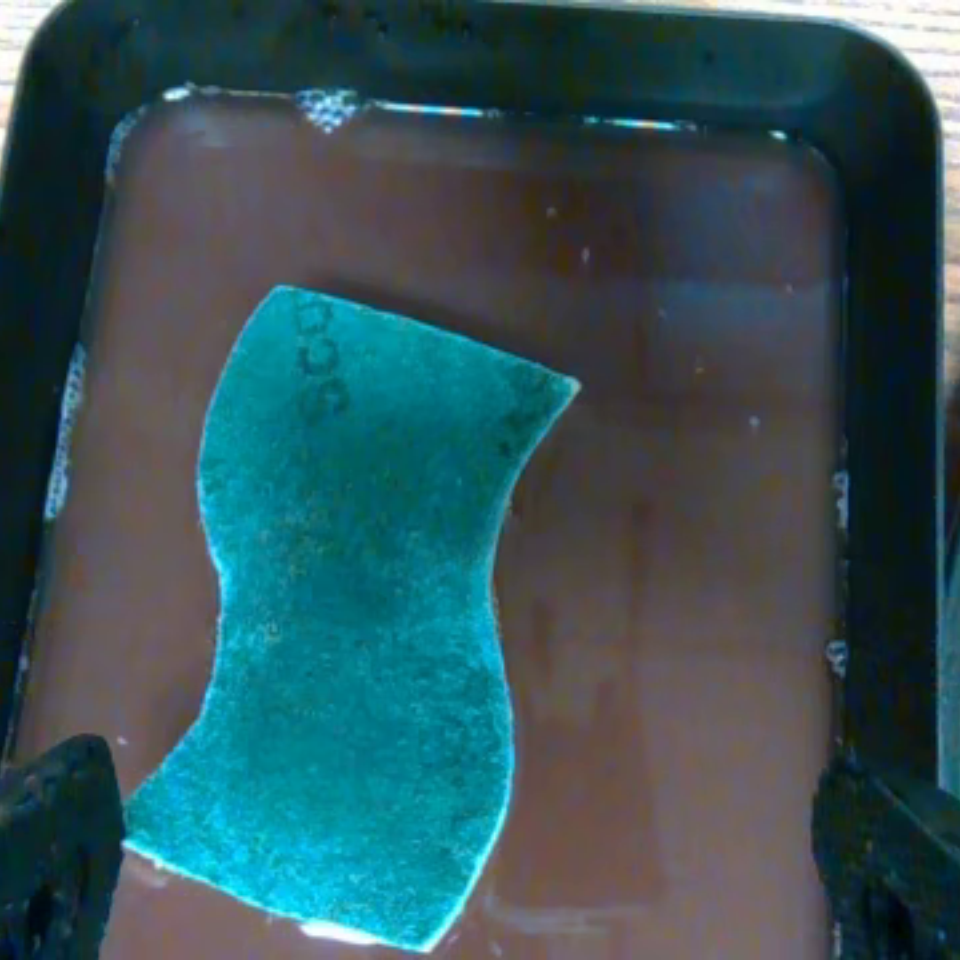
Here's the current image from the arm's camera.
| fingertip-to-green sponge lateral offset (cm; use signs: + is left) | +2.6 |
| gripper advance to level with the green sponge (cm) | 4.7 |
